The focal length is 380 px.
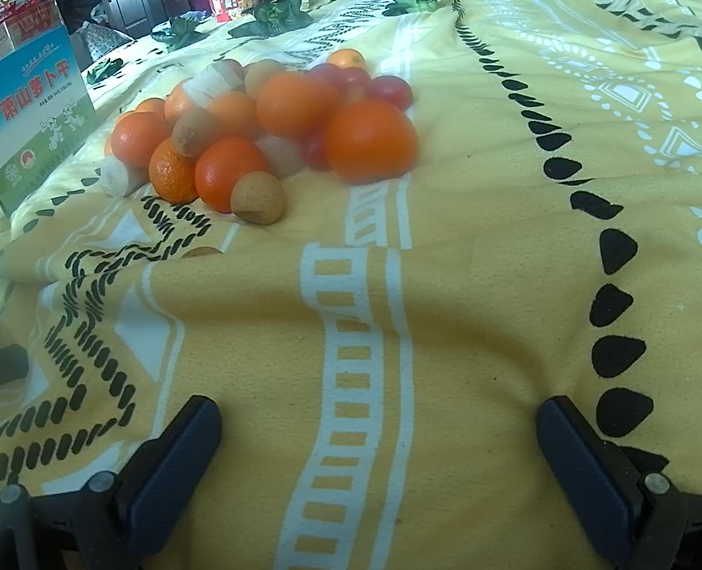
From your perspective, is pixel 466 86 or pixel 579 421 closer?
pixel 579 421

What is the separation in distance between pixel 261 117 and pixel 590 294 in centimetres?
17.5

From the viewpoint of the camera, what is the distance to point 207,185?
17.9cm

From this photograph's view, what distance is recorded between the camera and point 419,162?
0.172 meters

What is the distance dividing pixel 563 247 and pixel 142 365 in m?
0.150

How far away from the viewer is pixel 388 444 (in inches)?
3.56

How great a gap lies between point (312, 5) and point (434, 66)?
66.7 cm

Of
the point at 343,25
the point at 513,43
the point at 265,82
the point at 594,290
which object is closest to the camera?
the point at 594,290

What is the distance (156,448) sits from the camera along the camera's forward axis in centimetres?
7.6

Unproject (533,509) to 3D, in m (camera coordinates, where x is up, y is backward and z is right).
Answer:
(-0.056, -0.073, 0.045)

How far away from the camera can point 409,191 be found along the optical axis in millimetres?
154

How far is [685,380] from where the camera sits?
0.248ft

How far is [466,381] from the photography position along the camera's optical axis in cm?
9.9

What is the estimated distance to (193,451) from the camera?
0.085m

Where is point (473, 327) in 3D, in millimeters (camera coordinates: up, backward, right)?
(-12, -106, 36)

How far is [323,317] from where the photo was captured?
0.115m

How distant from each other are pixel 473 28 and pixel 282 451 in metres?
0.477

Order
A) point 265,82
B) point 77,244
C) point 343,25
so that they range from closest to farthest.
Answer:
point 77,244
point 265,82
point 343,25

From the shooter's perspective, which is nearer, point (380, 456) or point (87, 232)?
point (380, 456)

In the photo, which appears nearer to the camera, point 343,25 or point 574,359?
point 574,359

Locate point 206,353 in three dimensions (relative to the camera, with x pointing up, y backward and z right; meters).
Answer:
(-0.023, -0.119, -0.049)

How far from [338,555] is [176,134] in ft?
0.654

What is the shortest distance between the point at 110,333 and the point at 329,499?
0.371ft
